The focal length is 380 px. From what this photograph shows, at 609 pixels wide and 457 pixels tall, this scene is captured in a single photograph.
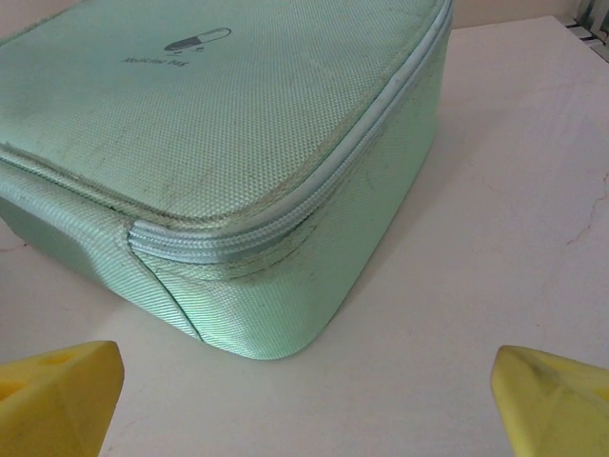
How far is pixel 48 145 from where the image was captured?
151 millimetres

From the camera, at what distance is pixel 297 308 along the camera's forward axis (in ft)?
0.476

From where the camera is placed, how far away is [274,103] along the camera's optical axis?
146 mm

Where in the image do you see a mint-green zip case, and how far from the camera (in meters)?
(239, 143), 0.132 meters

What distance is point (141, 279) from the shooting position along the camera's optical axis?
0.144 metres

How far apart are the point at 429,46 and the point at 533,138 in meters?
0.127

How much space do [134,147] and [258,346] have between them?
0.093 m

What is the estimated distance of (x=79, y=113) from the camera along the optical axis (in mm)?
164

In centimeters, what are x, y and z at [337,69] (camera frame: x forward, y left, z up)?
(15.8, -1.5, 6.7)

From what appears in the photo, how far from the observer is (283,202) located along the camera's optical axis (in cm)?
11.4

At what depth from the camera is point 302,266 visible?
132 mm

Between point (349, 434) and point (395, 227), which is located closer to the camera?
point (349, 434)

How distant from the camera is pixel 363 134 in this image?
0.446 feet

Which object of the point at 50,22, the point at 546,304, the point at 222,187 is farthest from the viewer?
the point at 50,22

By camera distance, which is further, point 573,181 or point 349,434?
point 573,181

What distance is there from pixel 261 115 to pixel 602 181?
20.7cm

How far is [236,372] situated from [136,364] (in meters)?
0.051

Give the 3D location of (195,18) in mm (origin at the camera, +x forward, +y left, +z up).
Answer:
(226, 65, 128)
